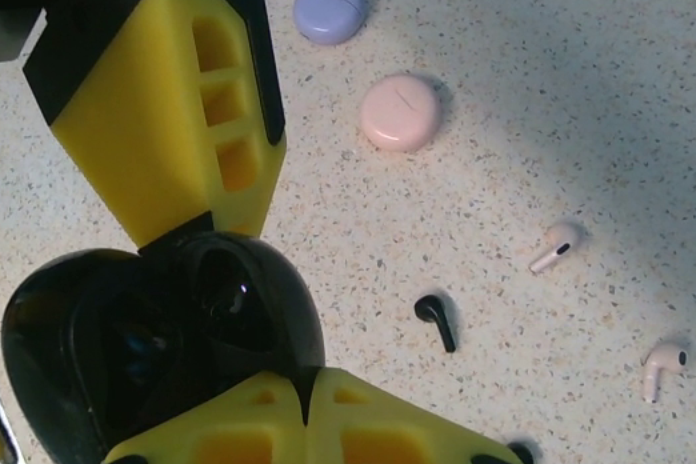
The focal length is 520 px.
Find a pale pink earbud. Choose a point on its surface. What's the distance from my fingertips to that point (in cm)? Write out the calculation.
Where the fingertips would meet: pixel (307, 397), depth ~ 9.3 cm
Pale pink earbud: pixel (668, 358), depth ~ 25.1 cm
Ahead = object depth - fingertip depth = 25.1 - 9.3 = 15.8 cm
Right of the fingertips ~ 17.9 cm
Down from the fingertips ~ 4.0 cm
Straight-line distance = sqrt(ahead**2 + right**2 + down**2) = sqrt(15.8**2 + 17.9**2 + 4.0**2) = 24.2 cm
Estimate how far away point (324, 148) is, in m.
0.340
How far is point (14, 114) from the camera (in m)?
0.414
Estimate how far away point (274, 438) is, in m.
0.068
